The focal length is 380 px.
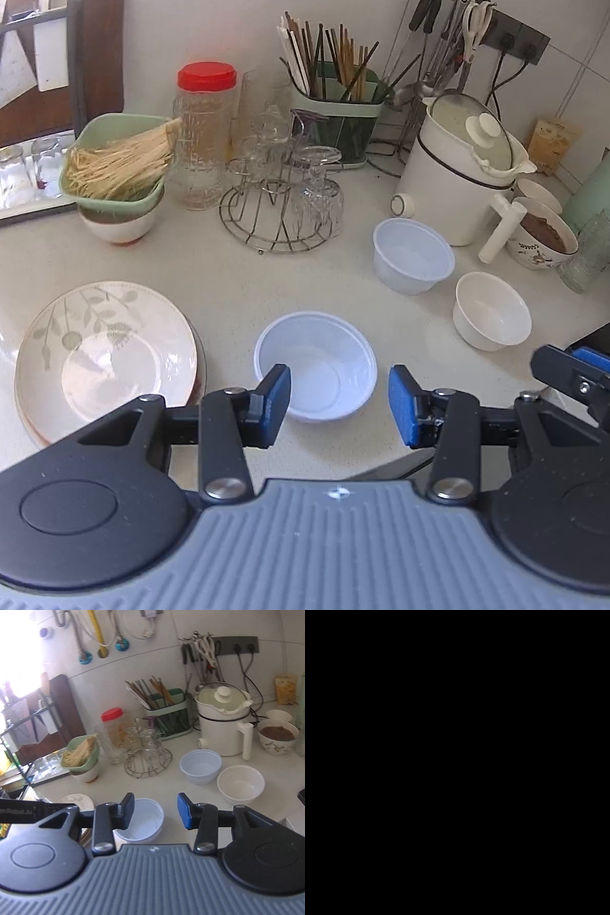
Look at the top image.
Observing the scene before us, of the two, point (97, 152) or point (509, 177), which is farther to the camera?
point (509, 177)

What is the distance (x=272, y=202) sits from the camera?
560 mm

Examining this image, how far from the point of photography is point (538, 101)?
0.771 metres

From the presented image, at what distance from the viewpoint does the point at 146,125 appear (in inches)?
16.21

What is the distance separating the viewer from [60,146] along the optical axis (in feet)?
1.488

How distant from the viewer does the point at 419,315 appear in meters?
0.483

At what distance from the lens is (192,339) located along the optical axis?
34.3 cm

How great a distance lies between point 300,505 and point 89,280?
0.448 meters

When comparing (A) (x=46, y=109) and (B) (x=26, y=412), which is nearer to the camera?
(B) (x=26, y=412)

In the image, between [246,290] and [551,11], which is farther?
[551,11]

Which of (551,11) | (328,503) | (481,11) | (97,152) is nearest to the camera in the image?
(328,503)

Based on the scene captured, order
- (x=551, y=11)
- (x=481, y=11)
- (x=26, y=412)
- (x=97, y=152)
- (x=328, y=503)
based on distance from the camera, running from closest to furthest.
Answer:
1. (x=328, y=503)
2. (x=26, y=412)
3. (x=97, y=152)
4. (x=481, y=11)
5. (x=551, y=11)

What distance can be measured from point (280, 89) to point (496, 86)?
1.748 ft

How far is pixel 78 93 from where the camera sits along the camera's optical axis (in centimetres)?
36.1

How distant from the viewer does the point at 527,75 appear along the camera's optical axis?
0.696m

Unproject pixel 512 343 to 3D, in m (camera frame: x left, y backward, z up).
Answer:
(-0.254, -0.425, -0.050)

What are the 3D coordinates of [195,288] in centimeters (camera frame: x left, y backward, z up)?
(12.9, -44.3, 1.9)

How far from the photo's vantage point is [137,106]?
1.735 ft

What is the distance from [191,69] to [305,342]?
428 millimetres

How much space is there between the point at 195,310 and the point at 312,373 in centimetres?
14.8

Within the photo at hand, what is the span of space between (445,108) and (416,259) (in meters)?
0.236

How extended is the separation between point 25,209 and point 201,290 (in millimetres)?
313

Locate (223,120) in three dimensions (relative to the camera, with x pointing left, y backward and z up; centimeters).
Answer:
(11.7, -48.8, 25.5)
